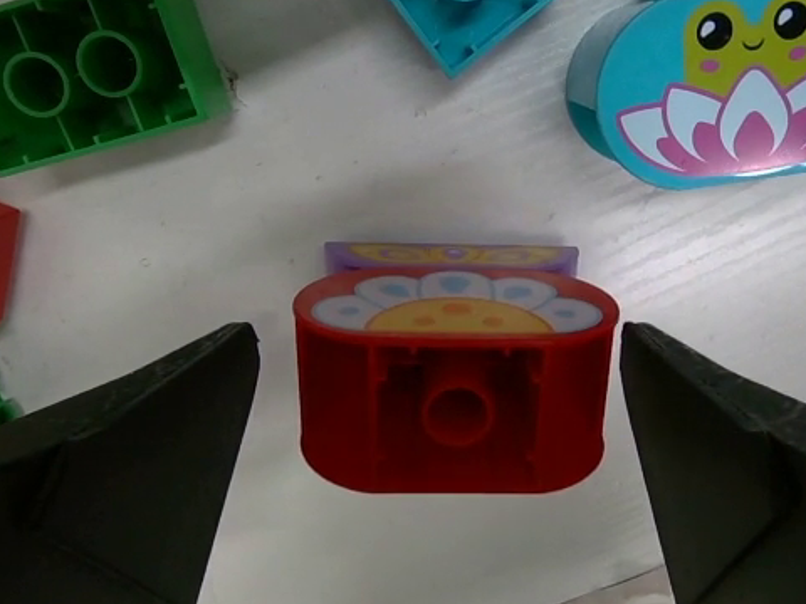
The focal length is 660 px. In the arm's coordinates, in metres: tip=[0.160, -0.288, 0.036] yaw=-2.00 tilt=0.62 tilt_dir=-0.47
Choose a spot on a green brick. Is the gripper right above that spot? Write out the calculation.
Green brick: pixel (91, 64)
Where the gripper would land: (434, 337)
Gap right in the image ≈ -0.069 m
Gap up in the image ≈ 0.060 m
Image right, in the arm's axes = (cos(yaw), sin(yaw)) = (cos(-2.00), sin(-2.00)) = (-0.416, -0.909)
Image up, in the arm's axes = (-sin(yaw), cos(yaw)) = (0.909, -0.416)
Move = gap right × image right + gap up × image up = -0.069 × (-0.416, -0.909) + 0.060 × (0.909, -0.416) = (0.083, 0.038) m
New position = tip + move = (0.160, -0.288) + (0.083, 0.038) = (0.243, -0.250) m
Length of the move = √(0.083² + 0.038²) = 0.091 m
Lined up (within 0.02 m)? 0.091 ≥ 0.02, so no
